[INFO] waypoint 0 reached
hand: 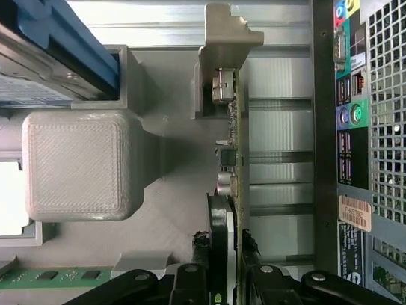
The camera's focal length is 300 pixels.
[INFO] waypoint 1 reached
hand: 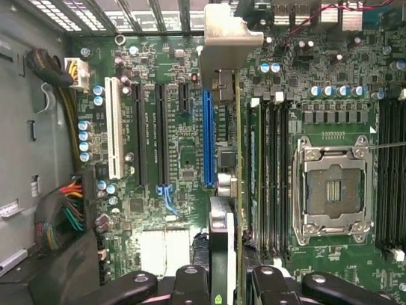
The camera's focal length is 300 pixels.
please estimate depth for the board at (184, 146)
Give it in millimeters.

266 mm

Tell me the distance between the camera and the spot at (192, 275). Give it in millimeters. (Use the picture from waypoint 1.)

103 mm

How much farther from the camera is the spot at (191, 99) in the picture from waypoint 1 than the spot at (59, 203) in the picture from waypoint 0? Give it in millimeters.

188 mm

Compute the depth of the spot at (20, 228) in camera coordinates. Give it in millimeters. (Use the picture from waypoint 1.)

186 mm

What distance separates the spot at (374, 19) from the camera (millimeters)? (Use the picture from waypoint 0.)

160 mm

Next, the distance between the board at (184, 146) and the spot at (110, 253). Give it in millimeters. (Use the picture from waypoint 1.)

120 mm

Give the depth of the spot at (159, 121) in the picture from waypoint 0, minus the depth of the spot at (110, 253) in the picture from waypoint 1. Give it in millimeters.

-53 mm

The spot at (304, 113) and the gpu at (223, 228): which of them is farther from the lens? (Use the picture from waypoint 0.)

the spot at (304, 113)

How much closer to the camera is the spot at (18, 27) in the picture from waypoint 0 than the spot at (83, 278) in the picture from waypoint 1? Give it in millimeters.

132 mm

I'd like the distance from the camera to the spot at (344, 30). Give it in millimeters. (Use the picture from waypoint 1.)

235 mm

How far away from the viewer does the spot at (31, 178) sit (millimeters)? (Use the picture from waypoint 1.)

202 mm

